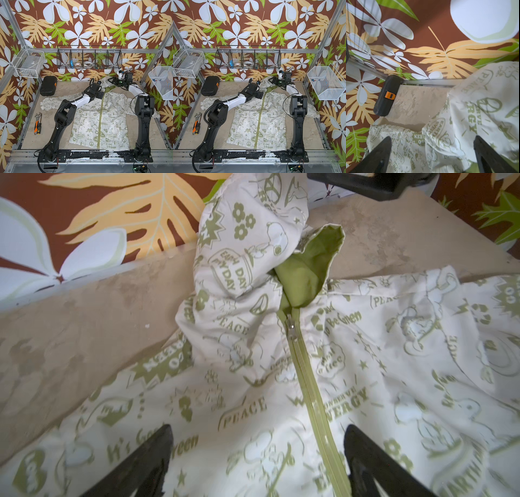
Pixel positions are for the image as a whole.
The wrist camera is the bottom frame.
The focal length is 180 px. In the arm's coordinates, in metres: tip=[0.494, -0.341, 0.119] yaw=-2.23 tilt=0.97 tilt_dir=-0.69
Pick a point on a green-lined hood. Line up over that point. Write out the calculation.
Green-lined hood: pixel (247, 243)
Where the gripper would land: (254, 437)
Gap right in the picture ≈ -0.011 m
Gap up in the picture ≈ 0.172 m
Picture right, in the arm's axes = (cos(yaw), sin(yaw)) = (cos(-2.23), sin(-2.23)) = (-0.612, -0.790)
Picture up, in the arm's axes = (-sin(yaw), cos(yaw)) = (0.790, -0.612)
Move = gap right · picture right + gap up · picture up = -0.011 · (-0.612, -0.790) + 0.172 · (0.790, -0.612) = (0.143, -0.097) m
Goal = tip + move = (0.494, -0.341) + (0.143, -0.097) = (0.637, -0.438) m
Distance to move = √(0.143² + (-0.097)²) = 0.173 m
Already lined up (within 0.02 m)? 0.173 ≥ 0.02, so no
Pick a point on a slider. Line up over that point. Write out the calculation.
Slider: pixel (290, 325)
Where the gripper would land: (254, 437)
Gap right in the picture ≈ 0.041 m
Gap up in the picture ≈ 0.107 m
Picture right, in the arm's axes = (cos(yaw), sin(yaw)) = (cos(-2.23), sin(-2.23)) = (-0.612, -0.790)
Picture up, in the arm's axes = (-sin(yaw), cos(yaw)) = (0.790, -0.612)
Move = gap right · picture right + gap up · picture up = 0.041 · (-0.612, -0.790) + 0.107 · (0.790, -0.612) = (0.059, -0.098) m
Goal = tip + move = (0.494, -0.341) + (0.059, -0.098) = (0.553, -0.439) m
Distance to move = √(0.059² + (-0.098)²) = 0.114 m
Already lined up (within 0.02 m)? 0.114 ≥ 0.02, so no
